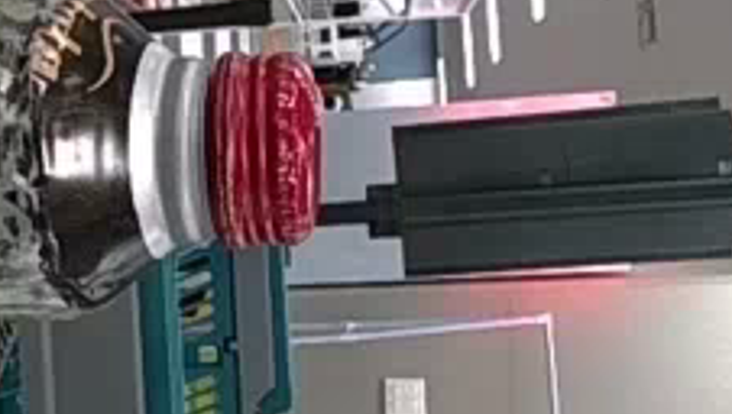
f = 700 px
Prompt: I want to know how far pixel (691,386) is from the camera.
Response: roughly 226.0cm

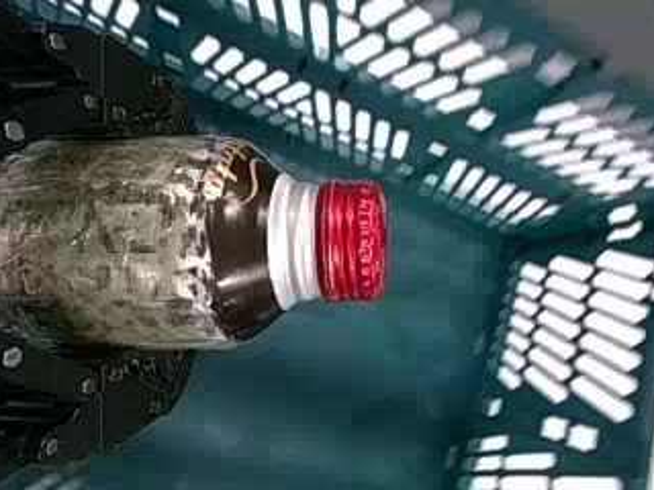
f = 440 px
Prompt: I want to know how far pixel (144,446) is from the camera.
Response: roughly 30.6cm

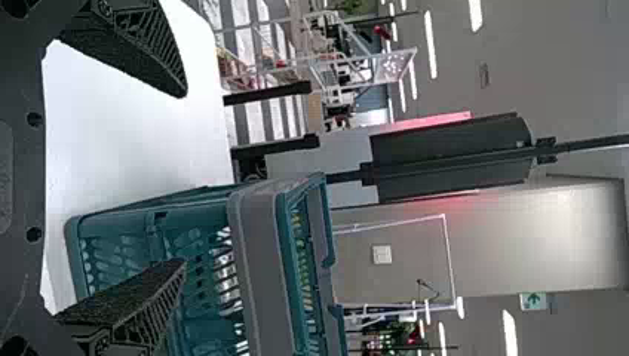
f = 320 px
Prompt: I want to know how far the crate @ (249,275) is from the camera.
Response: roughly 31.0cm

